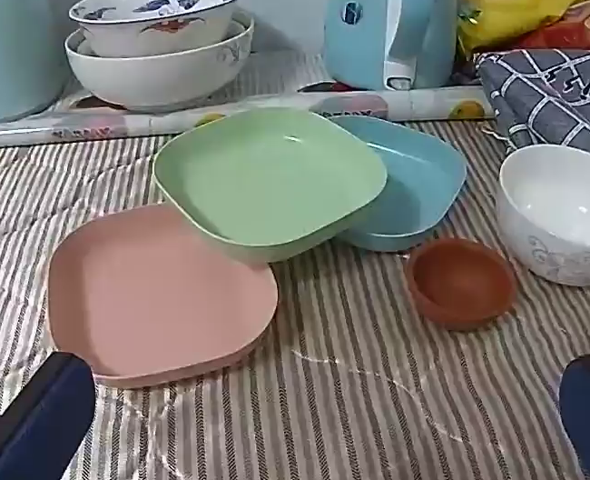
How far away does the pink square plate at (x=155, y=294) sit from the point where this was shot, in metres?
About 0.367 m.
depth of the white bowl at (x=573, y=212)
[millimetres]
About 406 mm.
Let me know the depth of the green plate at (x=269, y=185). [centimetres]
About 40.6 cm.
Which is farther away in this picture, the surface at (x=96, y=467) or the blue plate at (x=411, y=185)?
The blue plate at (x=411, y=185).
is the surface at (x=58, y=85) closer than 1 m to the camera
Yes.
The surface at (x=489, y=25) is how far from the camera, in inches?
About 22.7 in.
